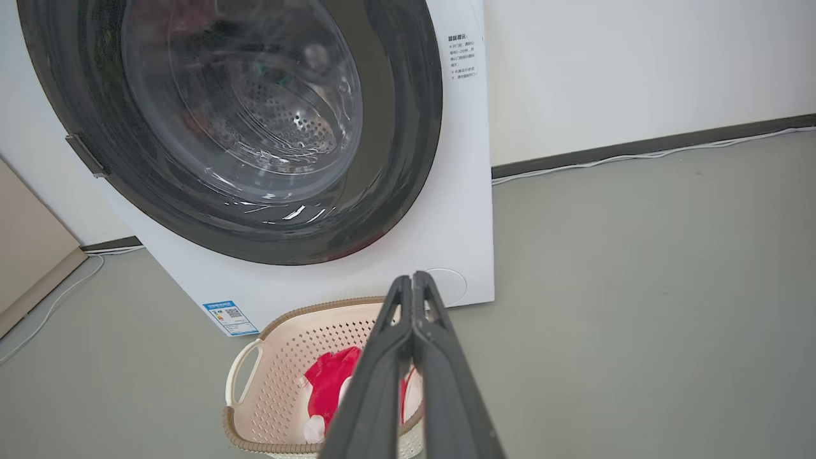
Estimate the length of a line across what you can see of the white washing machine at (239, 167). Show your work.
Physical span ~ 59.4 cm
Edge pixels: (88, 167), (489, 167)
Span in the image = 489 - 88 = 401 px
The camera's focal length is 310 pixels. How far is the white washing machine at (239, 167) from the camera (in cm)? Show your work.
Depth = focal length * physical span / span in the image = 310 * 59.4 / 401 = 45.9 cm
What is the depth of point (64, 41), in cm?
35.1
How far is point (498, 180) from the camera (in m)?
1.031
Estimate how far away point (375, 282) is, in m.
0.647
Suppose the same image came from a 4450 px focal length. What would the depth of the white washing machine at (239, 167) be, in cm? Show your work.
Depth = focal length * physical span / span in the image = 4450 * 59.4 / 401 = 659.2 cm
